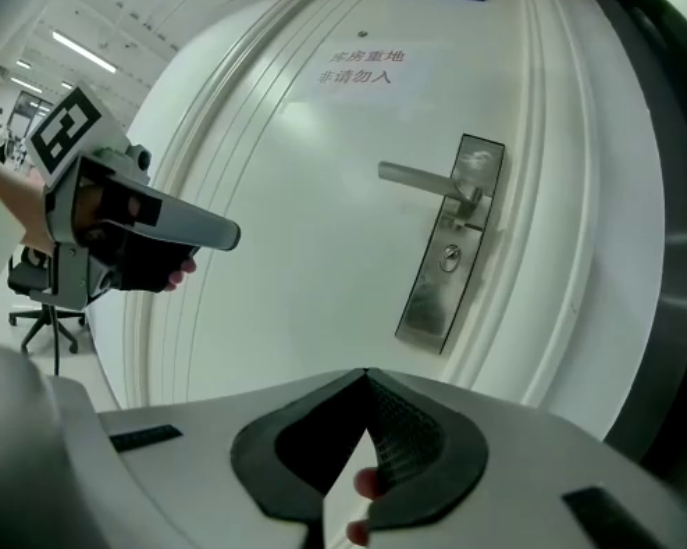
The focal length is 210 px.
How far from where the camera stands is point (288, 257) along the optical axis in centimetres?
36.7

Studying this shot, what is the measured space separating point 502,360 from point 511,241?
14.9 cm

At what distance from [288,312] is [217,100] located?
707mm

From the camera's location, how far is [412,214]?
29.2 centimetres

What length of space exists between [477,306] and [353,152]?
0.32 metres

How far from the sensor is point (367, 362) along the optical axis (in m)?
0.30

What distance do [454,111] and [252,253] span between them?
1.485 feet

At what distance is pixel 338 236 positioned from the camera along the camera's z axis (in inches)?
13.13

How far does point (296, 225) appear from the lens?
366 mm

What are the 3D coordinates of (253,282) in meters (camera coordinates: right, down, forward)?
(-0.172, 0.017, 0.394)

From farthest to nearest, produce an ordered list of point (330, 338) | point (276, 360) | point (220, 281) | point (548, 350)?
point (220, 281) → point (276, 360) → point (330, 338) → point (548, 350)

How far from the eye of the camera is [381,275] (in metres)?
0.30

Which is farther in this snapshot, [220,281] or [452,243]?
[220,281]

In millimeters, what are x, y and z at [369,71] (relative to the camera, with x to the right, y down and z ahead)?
(44, -433, 338)

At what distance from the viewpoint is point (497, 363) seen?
205 millimetres

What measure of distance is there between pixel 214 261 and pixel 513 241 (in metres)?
0.56

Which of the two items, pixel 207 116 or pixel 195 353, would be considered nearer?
pixel 195 353

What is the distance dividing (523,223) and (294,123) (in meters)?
0.47

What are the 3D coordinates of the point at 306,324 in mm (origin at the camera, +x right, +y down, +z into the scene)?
(-61, 83, 344)

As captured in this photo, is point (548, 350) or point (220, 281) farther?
point (220, 281)

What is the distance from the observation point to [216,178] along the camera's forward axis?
47.7 centimetres

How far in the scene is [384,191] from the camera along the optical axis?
0.31 meters

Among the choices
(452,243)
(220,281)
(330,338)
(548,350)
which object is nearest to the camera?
(548,350)
